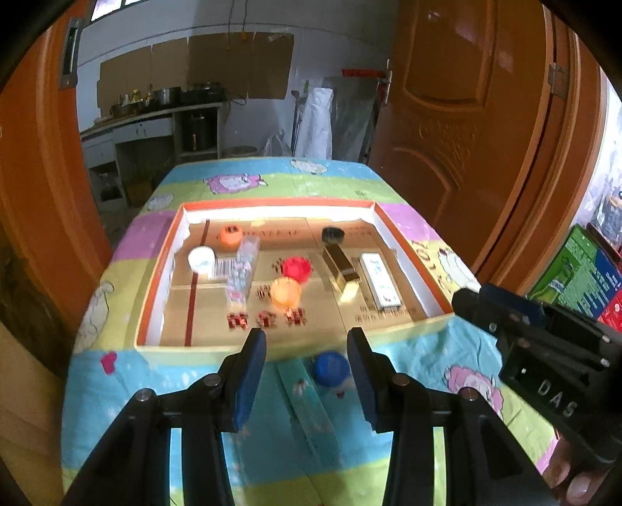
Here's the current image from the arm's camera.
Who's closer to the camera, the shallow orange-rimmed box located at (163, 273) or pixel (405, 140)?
Measured from the camera, the closer of the shallow orange-rimmed box located at (163, 273) and pixel (405, 140) is the shallow orange-rimmed box located at (163, 273).

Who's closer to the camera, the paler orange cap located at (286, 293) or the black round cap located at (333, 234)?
Measured from the camera, the closer of the paler orange cap located at (286, 293) and the black round cap located at (333, 234) is the paler orange cap.

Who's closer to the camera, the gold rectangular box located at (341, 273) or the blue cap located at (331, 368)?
Measured from the camera, the closer of the gold rectangular box located at (341, 273) and the blue cap located at (331, 368) is the blue cap.

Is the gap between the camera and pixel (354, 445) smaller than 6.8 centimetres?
No

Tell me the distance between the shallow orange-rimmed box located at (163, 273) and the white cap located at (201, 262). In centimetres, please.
Taking depth into account, the shallow orange-rimmed box located at (163, 273) and the white cap located at (201, 262) are 4.5 centimetres apart.

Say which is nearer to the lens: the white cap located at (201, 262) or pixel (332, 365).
The white cap located at (201, 262) and pixel (332, 365) differ in depth, and the closer of them is pixel (332, 365).

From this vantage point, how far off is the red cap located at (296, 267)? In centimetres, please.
The red cap located at (296, 267) sits 26.1 centimetres from the camera.

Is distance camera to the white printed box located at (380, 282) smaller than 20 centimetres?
No

